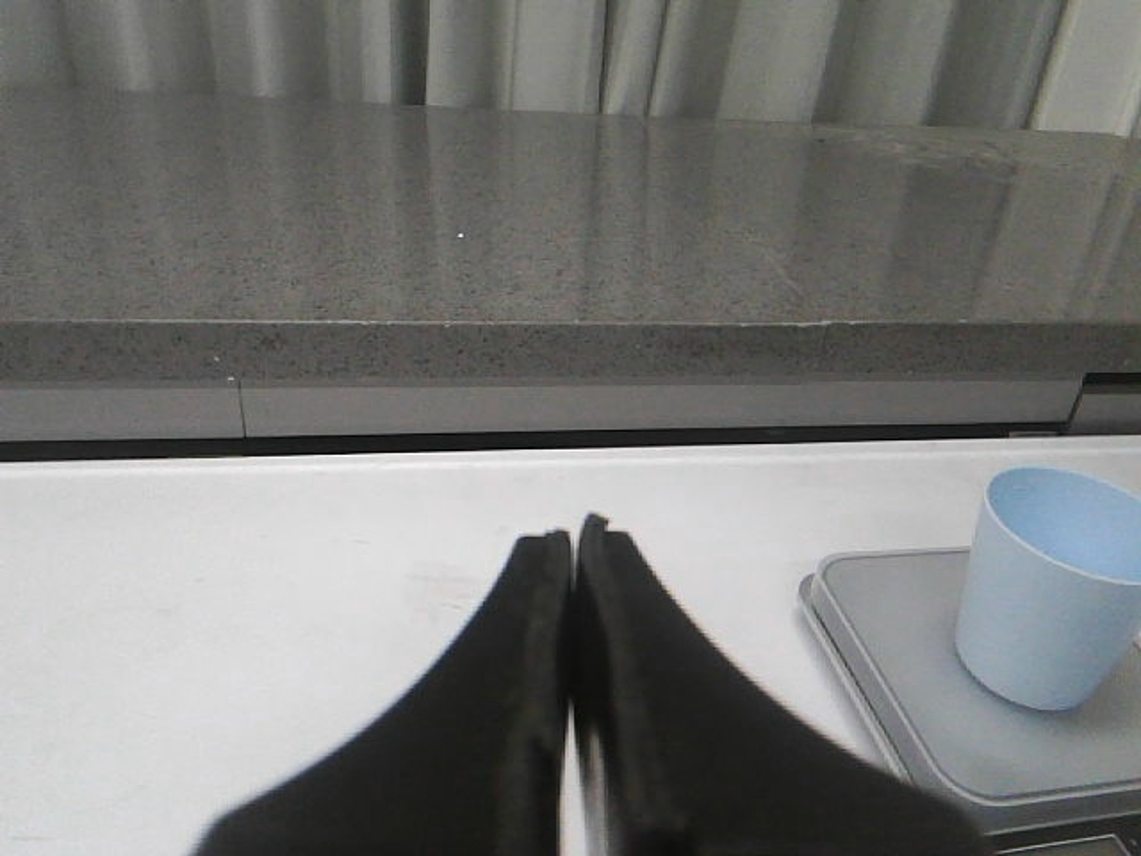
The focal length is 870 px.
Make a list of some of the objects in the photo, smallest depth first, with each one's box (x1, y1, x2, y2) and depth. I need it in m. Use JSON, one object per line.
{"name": "light blue cup", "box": [956, 467, 1141, 710], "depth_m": 0.340}
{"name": "gray tray", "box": [800, 549, 1141, 833], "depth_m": 0.415}

